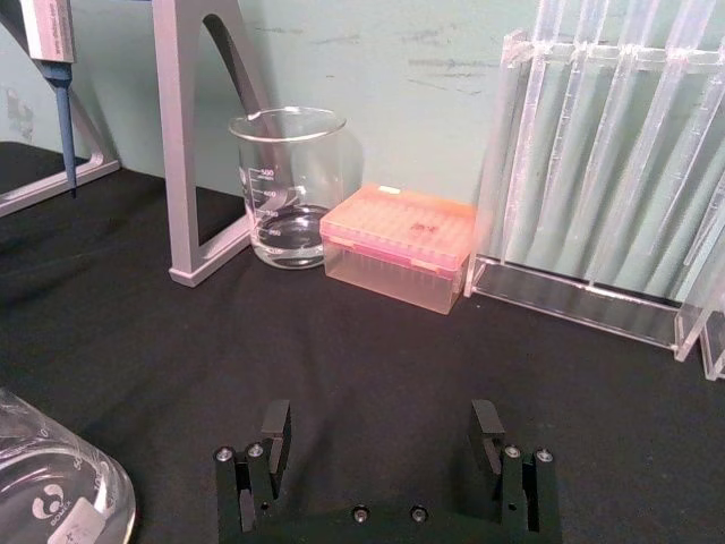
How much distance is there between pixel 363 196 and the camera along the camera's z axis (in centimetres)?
38.9

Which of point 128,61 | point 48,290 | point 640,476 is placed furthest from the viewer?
point 128,61

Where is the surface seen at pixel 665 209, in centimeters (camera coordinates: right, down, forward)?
(22.0, -4.5, 31.8)

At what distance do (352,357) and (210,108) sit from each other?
323mm

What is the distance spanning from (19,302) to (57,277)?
0.118 feet

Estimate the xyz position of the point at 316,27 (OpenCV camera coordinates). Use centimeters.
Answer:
(-3.6, -20.6, 37.3)

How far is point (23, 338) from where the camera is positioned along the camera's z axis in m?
0.321

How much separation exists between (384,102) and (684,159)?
22.5cm

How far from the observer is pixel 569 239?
36.3 cm

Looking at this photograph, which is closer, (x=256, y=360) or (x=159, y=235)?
(x=256, y=360)

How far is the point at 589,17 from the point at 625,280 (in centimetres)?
19.8

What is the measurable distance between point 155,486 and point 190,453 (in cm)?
2.3

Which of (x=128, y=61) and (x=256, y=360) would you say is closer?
(x=256, y=360)

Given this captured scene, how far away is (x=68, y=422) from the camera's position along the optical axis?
0.262m

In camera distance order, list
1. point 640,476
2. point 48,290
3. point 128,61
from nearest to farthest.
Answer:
point 640,476
point 48,290
point 128,61

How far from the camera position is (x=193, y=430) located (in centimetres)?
25.7

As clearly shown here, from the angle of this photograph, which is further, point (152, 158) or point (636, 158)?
point (152, 158)

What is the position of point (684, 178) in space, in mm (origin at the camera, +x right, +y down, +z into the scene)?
(222, -64, 302)

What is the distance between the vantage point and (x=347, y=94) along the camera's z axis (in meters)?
0.392

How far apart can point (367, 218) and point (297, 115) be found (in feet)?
0.392

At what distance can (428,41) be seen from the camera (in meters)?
0.338

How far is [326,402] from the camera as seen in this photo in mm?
273

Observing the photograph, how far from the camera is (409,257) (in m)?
0.326
